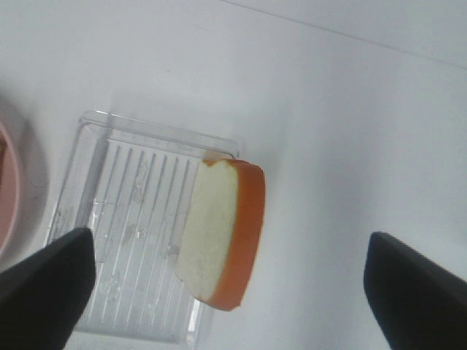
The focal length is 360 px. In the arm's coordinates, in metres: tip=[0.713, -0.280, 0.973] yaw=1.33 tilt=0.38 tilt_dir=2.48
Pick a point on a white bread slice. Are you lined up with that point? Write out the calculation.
White bread slice: pixel (224, 220)
Where the gripper would land: (188, 190)
Error right in the picture ≈ 0.015 m
Error up in the picture ≈ -0.008 m
Picture right, in the arm's axes = (cos(yaw), sin(yaw)) = (cos(1.33), sin(1.33)) = (0.238, 0.971)
Picture up, in the arm's axes = (-sin(yaw), cos(yaw)) = (-0.971, 0.238)
Move = error right * picture right + error up * picture up = 0.015 * (0.238, 0.971) + (-0.008) * (-0.971, 0.238) = (0.011, 0.013) m
New position = tip + move = (0.713, -0.280) + (0.011, 0.013) = (0.724, -0.267) m
Length of the move = sqrt(0.011^2 + 0.013^2) = 0.017 m
Lined up (within 0.02 m)? 0.017 < 0.02, so yes
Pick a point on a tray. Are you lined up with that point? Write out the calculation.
Tray: pixel (132, 170)
Where the gripper would land: (188, 190)
Error right in the picture ≈ -0.052 m
Error up in the picture ≈ 0.019 m
Picture right, in the arm's axes = (cos(yaw), sin(yaw)) = (cos(1.33), sin(1.33)) = (0.238, 0.971)
Picture up, in the arm's axes = (-sin(yaw), cos(yaw)) = (-0.971, 0.238)
Move = error right * picture right + error up * picture up = -0.052 * (0.238, 0.971) + 0.019 * (-0.971, 0.238) = (-0.031, -0.046) m
New position = tip + move = (0.713, -0.280) + (-0.031, -0.046) = (0.682, -0.326) m
Length of the move = sqrt((-0.031)^2 + (-0.046)^2) = 0.055 m
Lined up (within 0.02 m)? 0.055 >= 0.02, so no
